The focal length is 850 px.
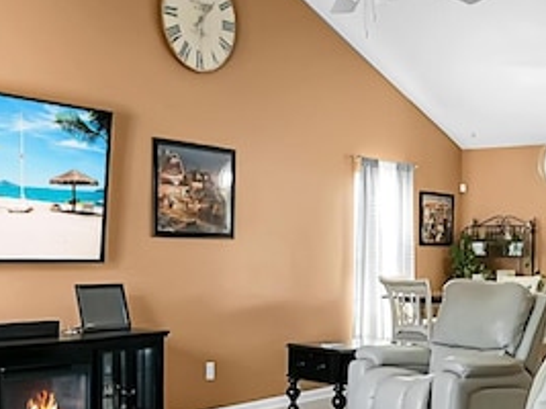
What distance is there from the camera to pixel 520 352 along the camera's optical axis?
4790 mm

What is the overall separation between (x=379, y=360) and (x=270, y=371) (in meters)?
1.96

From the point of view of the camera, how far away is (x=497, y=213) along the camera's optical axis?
930cm

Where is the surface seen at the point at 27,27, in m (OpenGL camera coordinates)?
(-1.43, 1.03, -5.35)

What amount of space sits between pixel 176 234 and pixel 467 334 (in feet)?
7.39

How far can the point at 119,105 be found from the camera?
19.1ft

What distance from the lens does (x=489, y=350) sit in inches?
190

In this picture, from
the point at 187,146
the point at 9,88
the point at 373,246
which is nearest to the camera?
the point at 9,88

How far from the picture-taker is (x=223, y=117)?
6.59 meters

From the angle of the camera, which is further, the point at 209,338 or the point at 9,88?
the point at 209,338

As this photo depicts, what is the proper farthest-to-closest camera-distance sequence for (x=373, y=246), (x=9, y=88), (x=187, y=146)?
1. (x=373, y=246)
2. (x=187, y=146)
3. (x=9, y=88)

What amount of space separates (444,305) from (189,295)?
1.97 metres

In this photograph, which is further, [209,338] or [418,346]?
[209,338]

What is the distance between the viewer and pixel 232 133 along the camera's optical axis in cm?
665

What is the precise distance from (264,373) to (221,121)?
6.60 ft

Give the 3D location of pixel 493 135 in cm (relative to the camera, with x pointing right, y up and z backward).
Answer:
(239, 75, -907)

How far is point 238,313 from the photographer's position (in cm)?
662

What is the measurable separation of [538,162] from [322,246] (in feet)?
9.78

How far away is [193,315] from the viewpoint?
247 inches

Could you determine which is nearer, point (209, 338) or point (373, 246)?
point (209, 338)

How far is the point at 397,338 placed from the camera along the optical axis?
20.7 feet

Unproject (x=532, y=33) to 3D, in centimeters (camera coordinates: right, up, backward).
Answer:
(209, 138, -674)

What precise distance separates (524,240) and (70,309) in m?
5.27
